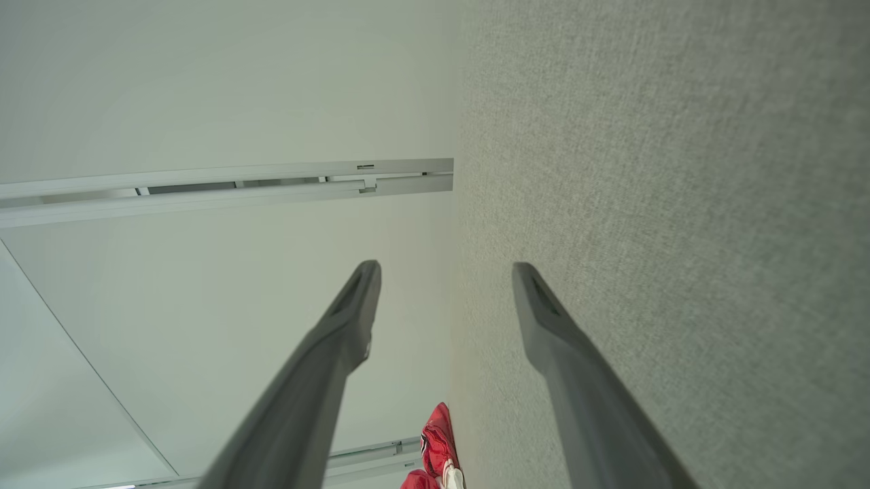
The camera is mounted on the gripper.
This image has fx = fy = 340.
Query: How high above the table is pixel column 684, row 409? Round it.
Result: Its height is 0.00 meters.
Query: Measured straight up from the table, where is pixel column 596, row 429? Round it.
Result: Its height is 0.07 meters.
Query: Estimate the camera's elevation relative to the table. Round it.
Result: The camera is at 0.10 meters.
